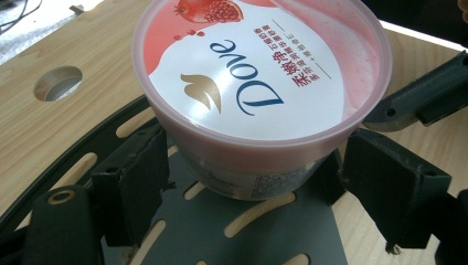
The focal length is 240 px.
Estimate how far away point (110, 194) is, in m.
0.064
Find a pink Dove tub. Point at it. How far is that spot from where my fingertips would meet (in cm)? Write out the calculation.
Where the fingertips would meet: pixel (254, 148), depth ≈ 11.4 cm
Pink Dove tub: pixel (264, 72), depth ≈ 7.1 cm
Ahead = object depth - fingertip depth = 7.1 - 11.4 = -4.3 cm
Right of the fingertips ≈ -0.1 cm
Down from the fingertips ≈ -2.5 cm
Straight-line distance = sqrt(ahead^2 + right^2 + down^2) = sqrt((-4.3)^2 + (-0.1)^2 + (-2.5)^2) = 5.0 cm
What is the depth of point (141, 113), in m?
0.199
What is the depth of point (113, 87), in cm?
24.2
